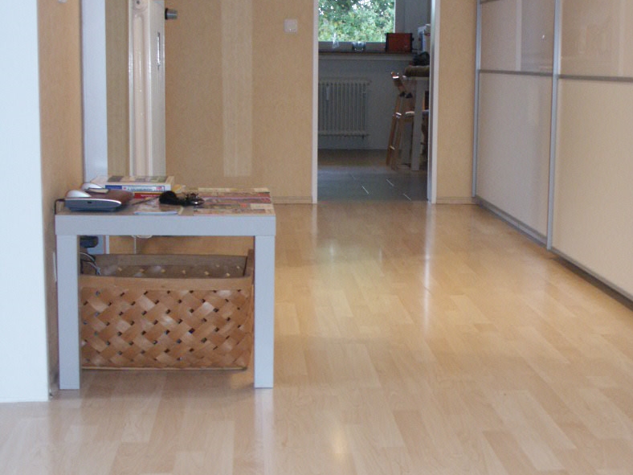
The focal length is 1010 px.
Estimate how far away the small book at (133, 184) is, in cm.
294.3
